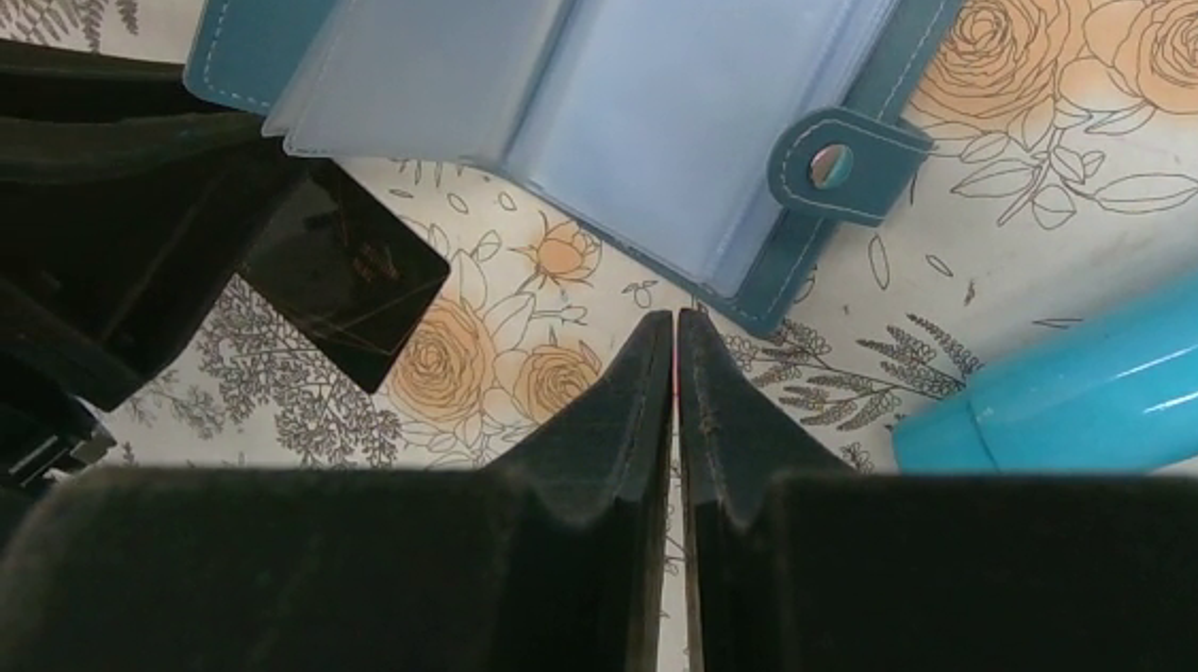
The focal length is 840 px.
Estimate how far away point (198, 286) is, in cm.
20.3
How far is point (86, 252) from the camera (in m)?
0.176
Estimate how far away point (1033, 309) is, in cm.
18.8
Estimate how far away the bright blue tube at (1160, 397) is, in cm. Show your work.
True size ~ 3.0 cm
Edges: (1119, 309), (1188, 458)
Size in the image = sqrt((1188 - 1119)**2 + (458 - 309)**2) = 164 px
Depth = focal length * true size / size in the image = 840 * 3.0 / 164 = 15.4 cm
